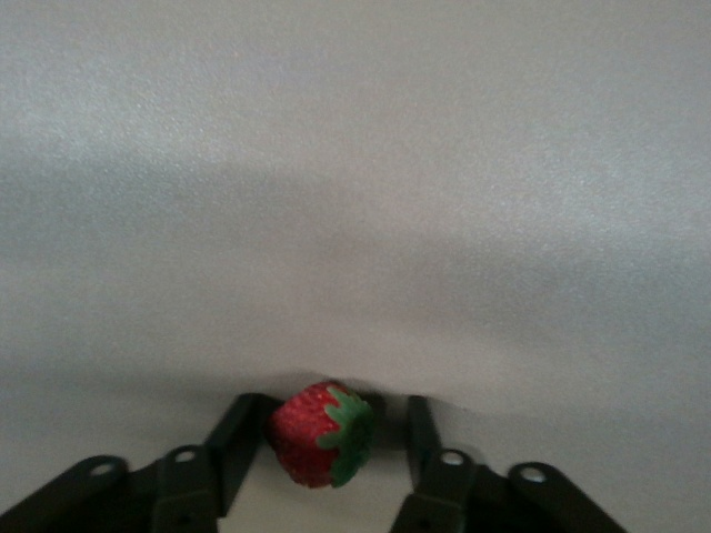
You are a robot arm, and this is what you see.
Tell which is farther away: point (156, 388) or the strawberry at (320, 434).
Point (156, 388) is the more distant one.
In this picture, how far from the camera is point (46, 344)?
Roughly 14.8 centimeters from the viewpoint.
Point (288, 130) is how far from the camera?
The depth is 13.6 centimeters.
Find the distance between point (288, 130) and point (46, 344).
Somewhere around 11.1 centimeters.
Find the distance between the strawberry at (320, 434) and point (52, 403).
Best guess: 10.0 centimeters.
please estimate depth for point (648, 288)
Somewhere near 14.2 centimeters.
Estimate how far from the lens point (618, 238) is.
It's 14.0 centimeters away.
